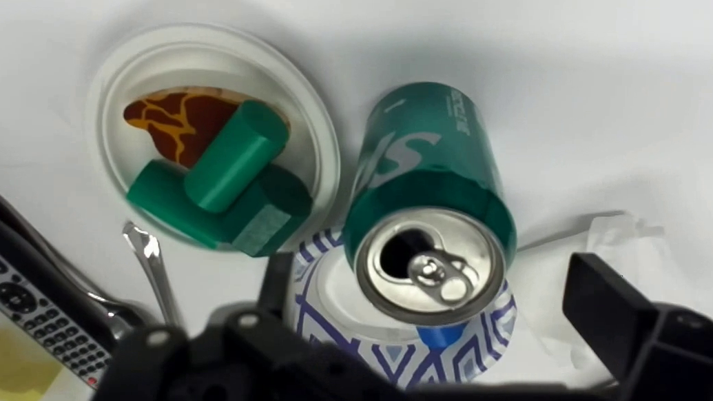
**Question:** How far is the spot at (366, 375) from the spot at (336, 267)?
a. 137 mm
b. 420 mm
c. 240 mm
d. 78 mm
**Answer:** c

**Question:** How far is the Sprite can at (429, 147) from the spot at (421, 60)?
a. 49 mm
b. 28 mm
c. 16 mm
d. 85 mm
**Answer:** d

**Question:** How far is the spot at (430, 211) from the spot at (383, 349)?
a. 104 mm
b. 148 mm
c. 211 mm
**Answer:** c

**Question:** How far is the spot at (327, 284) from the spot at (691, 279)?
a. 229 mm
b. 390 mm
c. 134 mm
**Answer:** a

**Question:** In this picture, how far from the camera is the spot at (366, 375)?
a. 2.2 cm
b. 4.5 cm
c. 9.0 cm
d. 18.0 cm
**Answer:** c

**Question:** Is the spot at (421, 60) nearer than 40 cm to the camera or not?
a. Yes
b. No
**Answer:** a

